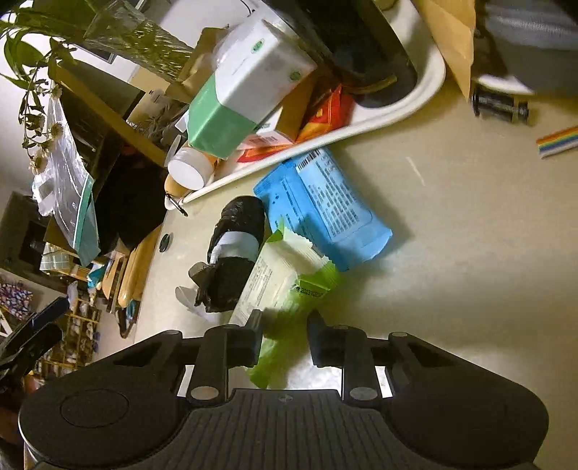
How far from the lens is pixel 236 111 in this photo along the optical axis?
216mm

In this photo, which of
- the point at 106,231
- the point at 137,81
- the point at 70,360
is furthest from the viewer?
the point at 70,360

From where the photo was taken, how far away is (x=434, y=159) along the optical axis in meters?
0.151

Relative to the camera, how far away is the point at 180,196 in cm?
34.9

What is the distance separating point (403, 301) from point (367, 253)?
1.37 inches

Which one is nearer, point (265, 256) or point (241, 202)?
point (265, 256)

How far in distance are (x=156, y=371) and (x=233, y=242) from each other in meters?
0.152

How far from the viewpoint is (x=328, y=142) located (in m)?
0.201

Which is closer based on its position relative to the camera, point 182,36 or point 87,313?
point 182,36

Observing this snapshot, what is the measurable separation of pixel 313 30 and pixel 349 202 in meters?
0.127

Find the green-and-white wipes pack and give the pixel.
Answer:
(282, 286)

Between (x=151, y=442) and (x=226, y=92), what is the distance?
238mm

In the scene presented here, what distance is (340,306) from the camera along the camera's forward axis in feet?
0.546

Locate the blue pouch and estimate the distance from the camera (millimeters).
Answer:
(325,213), 178 millimeters

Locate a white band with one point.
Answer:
(235, 246)

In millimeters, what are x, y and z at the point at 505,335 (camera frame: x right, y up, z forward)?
(107, -41, 95)

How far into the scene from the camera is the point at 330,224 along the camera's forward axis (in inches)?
6.80

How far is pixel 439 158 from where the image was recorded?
14.9 centimetres

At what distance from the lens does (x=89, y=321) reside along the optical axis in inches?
99.24

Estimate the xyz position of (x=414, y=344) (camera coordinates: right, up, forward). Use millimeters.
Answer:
(43, -31, 80)
